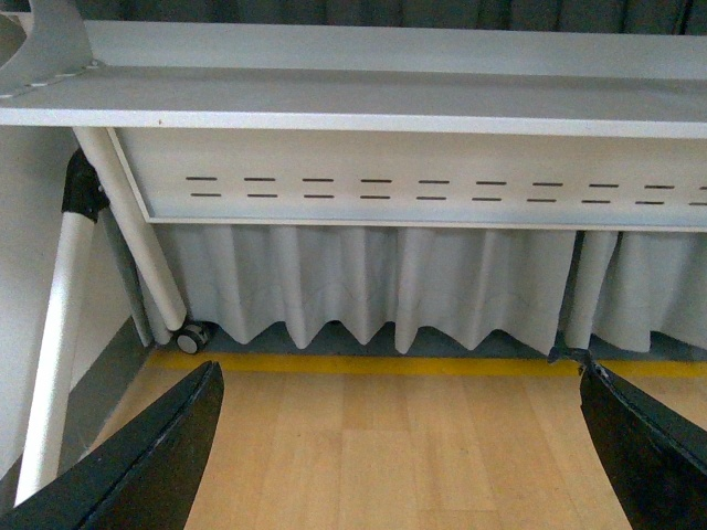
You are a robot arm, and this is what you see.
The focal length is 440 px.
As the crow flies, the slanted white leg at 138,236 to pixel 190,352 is 11.2 in.
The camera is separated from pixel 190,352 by 34.9 in.
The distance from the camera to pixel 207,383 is 3.6 in.
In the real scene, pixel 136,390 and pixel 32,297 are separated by 9.9 in, point to point.
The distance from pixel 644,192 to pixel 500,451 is 19.0 in.
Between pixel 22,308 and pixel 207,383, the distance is 27.8 in.
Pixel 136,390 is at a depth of 31.8 in.
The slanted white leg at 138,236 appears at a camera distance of 27.9 in.
